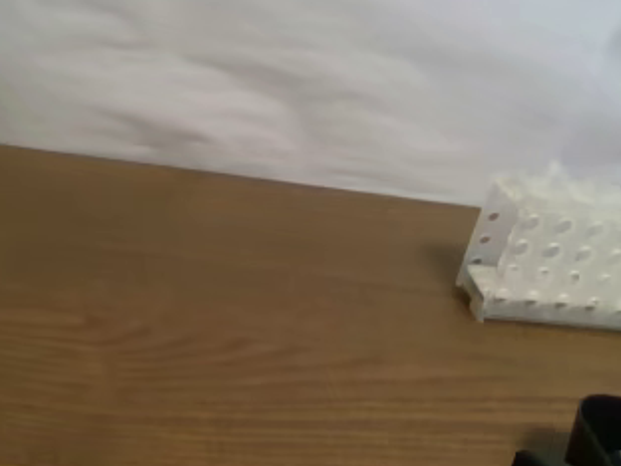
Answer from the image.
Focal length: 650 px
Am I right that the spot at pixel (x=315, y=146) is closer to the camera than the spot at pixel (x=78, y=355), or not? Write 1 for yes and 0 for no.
0
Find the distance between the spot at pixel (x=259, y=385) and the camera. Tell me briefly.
The camera is 0.377 m from the spot at pixel (x=259, y=385).
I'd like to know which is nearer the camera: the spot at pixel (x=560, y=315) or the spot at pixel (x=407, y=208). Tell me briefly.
Should be the spot at pixel (x=560, y=315).
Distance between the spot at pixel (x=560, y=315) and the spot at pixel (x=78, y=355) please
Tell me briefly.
approx 0.340 m
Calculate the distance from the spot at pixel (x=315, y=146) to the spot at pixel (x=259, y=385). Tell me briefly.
Estimated: 0.312 m.
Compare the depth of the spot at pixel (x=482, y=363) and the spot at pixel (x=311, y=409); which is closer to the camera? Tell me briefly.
The spot at pixel (x=311, y=409), I think.
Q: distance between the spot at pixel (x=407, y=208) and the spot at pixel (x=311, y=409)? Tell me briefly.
I'd say 0.314 m.
